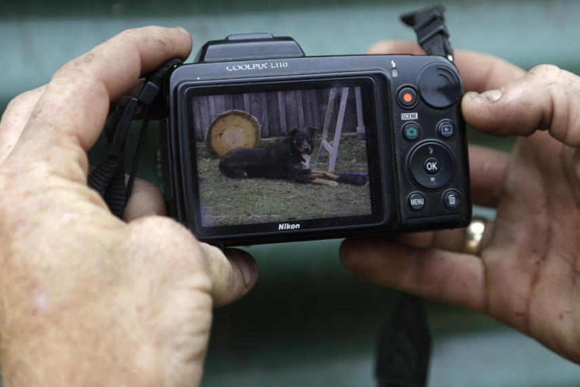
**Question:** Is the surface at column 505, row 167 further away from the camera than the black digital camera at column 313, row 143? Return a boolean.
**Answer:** true

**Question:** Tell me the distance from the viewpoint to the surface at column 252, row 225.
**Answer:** That's 0.270m.

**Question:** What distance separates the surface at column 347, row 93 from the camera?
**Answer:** Depth: 0.274m.

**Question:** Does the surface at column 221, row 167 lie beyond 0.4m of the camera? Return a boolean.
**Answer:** false

